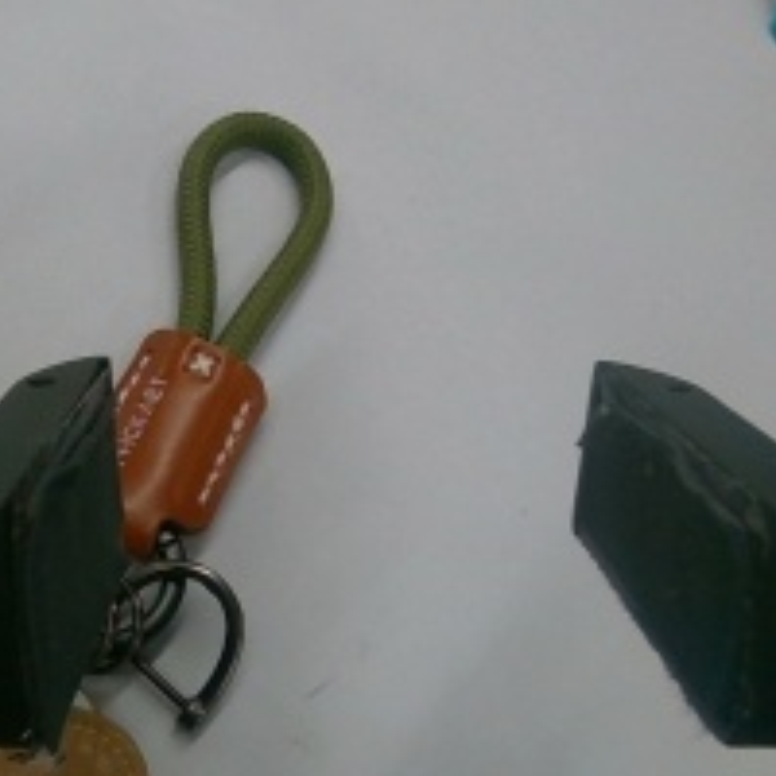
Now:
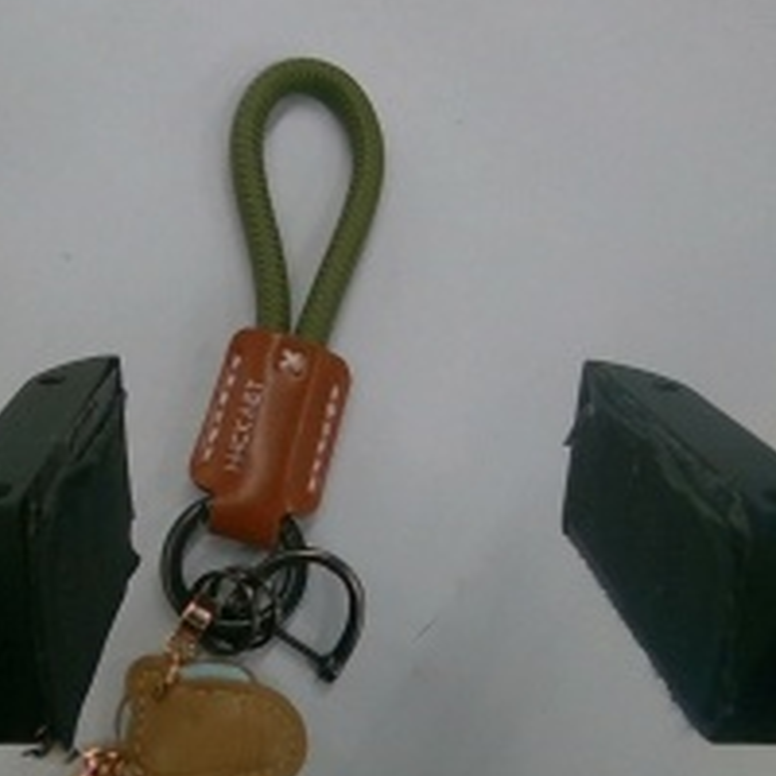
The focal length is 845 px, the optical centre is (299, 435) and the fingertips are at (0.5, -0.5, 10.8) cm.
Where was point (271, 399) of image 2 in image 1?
[174, 399]
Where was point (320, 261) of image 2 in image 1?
[252, 285]
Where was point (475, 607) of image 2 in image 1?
[376, 671]
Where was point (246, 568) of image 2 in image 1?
[120, 580]
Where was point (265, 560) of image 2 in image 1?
[136, 572]
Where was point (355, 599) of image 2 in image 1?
[232, 628]
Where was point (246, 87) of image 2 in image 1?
[198, 132]
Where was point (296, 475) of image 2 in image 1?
[189, 483]
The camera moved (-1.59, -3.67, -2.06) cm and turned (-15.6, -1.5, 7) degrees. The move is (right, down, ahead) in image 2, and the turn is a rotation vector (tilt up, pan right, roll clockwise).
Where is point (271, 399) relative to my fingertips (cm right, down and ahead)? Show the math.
Same point in image 1: (174, 399)
Lens distortion: small
Without the rotation = (174, 399) rotated by (15.6, 1.5, -7) degrees = (173, 176)
Disparity in y = 176 - 399 = -223 px
Pixels from centre = 176 - 435 = -259 px
Depth = (focal length * move down - pixels from centre * move ahead) / disparity = (845 * (-3.67) - (-259) * (-2.06)) / (-223) = (-3101.15 - 533.54) / (-223) = -3634.69 / (-223) = 16.3 cm
Right of the camera = (x - centre x) * depth / focal length = (271 - 299) * 16.3 / 845 = -0.5 cm
Down from the camera = (y - centre y) * depth / focal length = (399 - 435) * 16.3 / 845 = -0.7 cm
From the fingertips = (right, down, depth) - fingertips = (-0.5, -0.7, 16.3) - (0.5, -0.5, 10.8) = (-1.0, -0.2, 5.5) cm
Is that point where the fingertips would close? no
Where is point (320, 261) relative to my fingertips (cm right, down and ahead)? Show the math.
Same point in image 1: (252, 285)
Lens distortion: small
Without the rotation = (252, 285) rotated by (15.6, 1.5, -7) degrees = (236, 36)
Disparity in y = 36 - 261 = -225 px
Pixels from centre = 36 - 435 = -399 px
Depth = (focal length * move down - pixels from centre * move ahead) / disparity = (845 * (-3.67) - (-399) * (-2.06)) / (-225) = (-3101.15 - 821.94) / (-225) = -3923.09 / (-225) = 17.4 cm
Right of the camera = (x - centre x) * depth / focal length = (320 - 299) * 17.4 / 845 = 0.4 cm
Down from the camera = (y - centre y) * depth / focal length = (261 - 435) * 17.4 / 845 = -3.6 cm
From the fingertips = (right, down, depth) - fingertips = (0.4, -3.6, 17.4) - (0.5, -0.5, 10.8) = (-0.1, -3.1, 6.6) cm
Is that point where the fingertips would close? no
